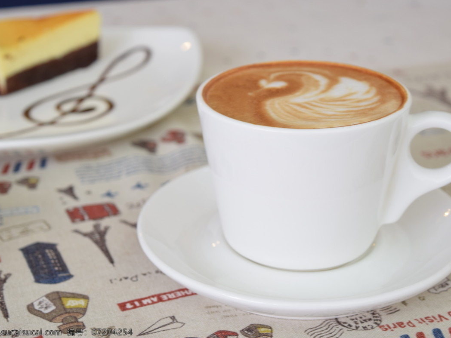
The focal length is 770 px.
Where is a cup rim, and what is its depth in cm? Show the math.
Position in the image: (302, 130)
Opposite edges: (197, 103), (411, 103)
Span in the image = 411 - 197 = 214 px
Actual span ≈ 9.2 cm
Depth = focal length × actual span / span in the image = 770 × 9.2 / 214 = 33.1 cm
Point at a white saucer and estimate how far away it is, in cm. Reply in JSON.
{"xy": [298, 293], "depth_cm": 33.6}
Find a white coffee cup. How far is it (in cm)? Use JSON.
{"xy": [320, 183], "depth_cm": 33.3}
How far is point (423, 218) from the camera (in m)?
0.377
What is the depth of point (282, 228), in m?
0.348
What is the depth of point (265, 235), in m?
0.352
